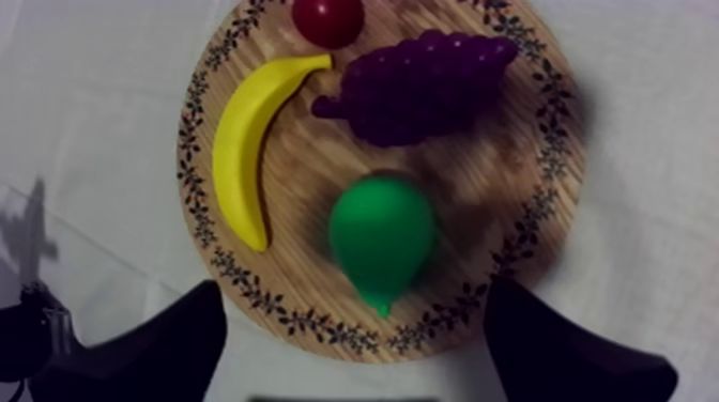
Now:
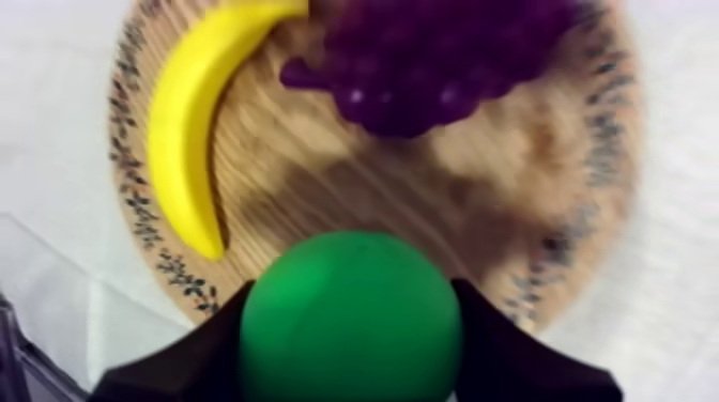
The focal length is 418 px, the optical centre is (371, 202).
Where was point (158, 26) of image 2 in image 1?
[220, 77]
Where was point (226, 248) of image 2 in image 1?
[269, 244]
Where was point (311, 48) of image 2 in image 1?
[333, 90]
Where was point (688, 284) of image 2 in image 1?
[651, 262]
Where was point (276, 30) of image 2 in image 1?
[308, 79]
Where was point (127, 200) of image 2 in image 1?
[190, 209]
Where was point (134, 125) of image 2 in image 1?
[198, 150]
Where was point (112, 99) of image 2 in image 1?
[182, 131]
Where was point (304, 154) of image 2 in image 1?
[330, 168]
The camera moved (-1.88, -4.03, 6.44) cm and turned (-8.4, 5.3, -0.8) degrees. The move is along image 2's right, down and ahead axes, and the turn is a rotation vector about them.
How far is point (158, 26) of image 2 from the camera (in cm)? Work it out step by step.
In image 1: (220, 77)
Lens distortion: too large to triangulate
Depth ≈ 21.0 cm
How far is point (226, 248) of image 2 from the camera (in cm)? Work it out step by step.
In image 1: (269, 244)
Lens distortion: too large to triangulate
Depth ≈ 23.3 cm
